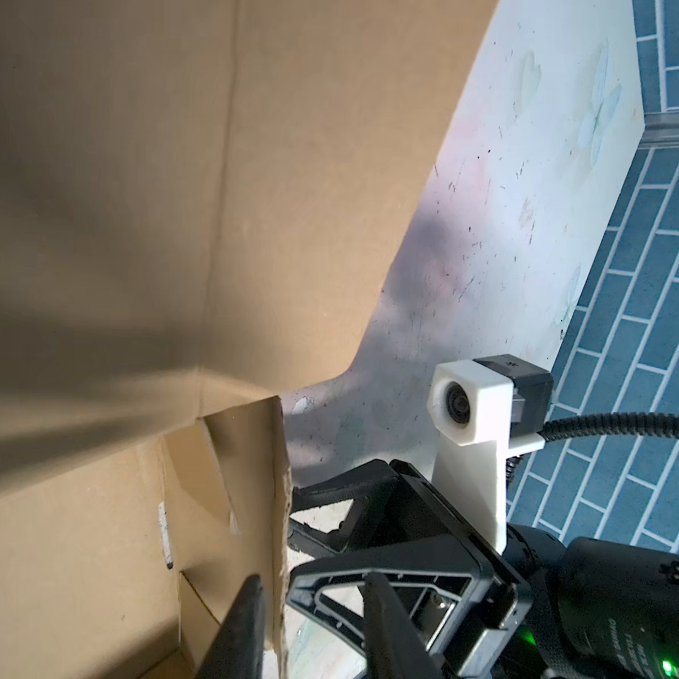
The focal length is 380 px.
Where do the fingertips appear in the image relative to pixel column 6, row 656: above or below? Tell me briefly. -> The fingertips appear above pixel column 6, row 656 in the image.
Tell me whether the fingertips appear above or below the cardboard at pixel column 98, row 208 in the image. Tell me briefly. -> The fingertips appear below the cardboard at pixel column 98, row 208 in the image.
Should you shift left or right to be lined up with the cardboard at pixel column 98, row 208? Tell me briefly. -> Left.
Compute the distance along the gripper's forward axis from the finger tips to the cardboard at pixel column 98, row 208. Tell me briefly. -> About 0.6 centimetres.
